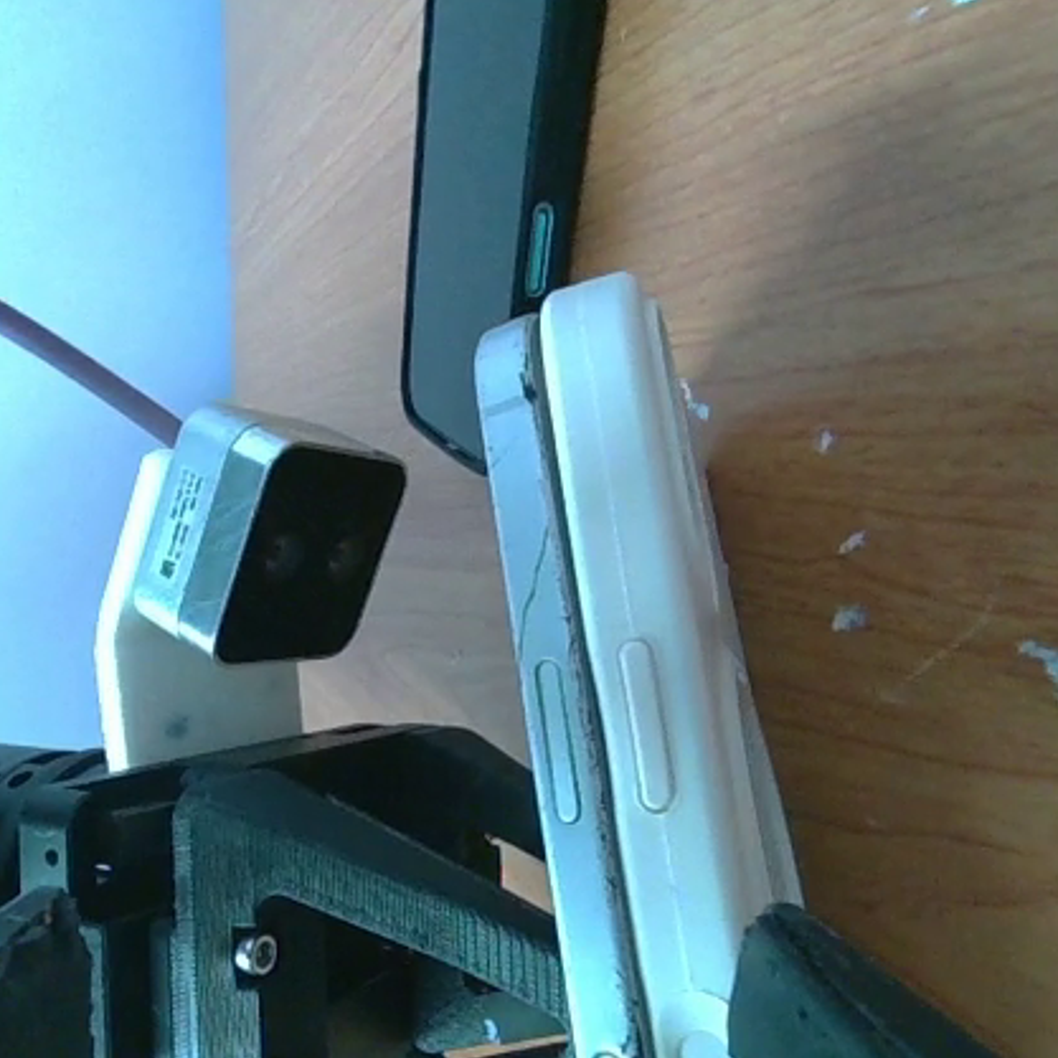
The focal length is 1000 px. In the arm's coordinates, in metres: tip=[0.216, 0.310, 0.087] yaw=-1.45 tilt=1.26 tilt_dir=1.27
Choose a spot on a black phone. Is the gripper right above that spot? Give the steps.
Black phone: pixel (508, 57)
Going straight down, the gripper lands at: (696, 891)
Gap right in the image ≈ -0.113 m
Gap up in the image ≈ 0.138 m
Image right, in the arm's axes = (cos(yaw), sin(yaw)) = (cos(-1.45), sin(-1.45)) = (0.121, -0.993)
Image up, in the arm's axes = (-sin(yaw), cos(yaw)) = (0.993, 0.121)
Move = gap right × image right + gap up × image up = -0.113 × (0.121, -0.993) + 0.138 × (0.993, 0.121) = (0.123, 0.129) m
Goal = tip + move = (0.216, 0.310) + (0.123, 0.129) = (0.339, 0.439) m
Length of the move = √(0.123² + 0.129²) = 0.178 m
Lined up (within 0.02 m)? 0.178 ≥ 0.02, so no
